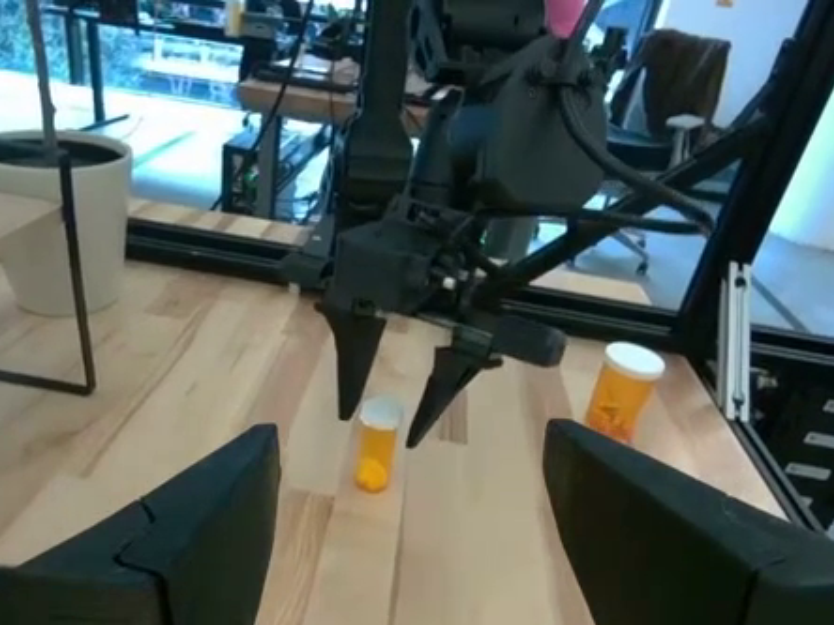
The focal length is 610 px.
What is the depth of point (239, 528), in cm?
8.1
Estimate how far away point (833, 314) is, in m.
3.033
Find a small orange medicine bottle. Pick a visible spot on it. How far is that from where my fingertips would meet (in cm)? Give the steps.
Where the fingertips would meet: at (411, 450), depth ≈ 11.0 cm
Small orange medicine bottle: at (378, 447), depth ≈ 38.7 cm
Forward = object depth - fingertip depth = 38.7 - 11.0 = 27.7 cm
Right of the fingertips ≈ 0.5 cm
Down from the fingertips ≈ 4.7 cm
Distance = √(forward² + right² + down²) = √(27.7² + 0.5² + 4.7²) = 28.1 cm
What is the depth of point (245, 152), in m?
2.525
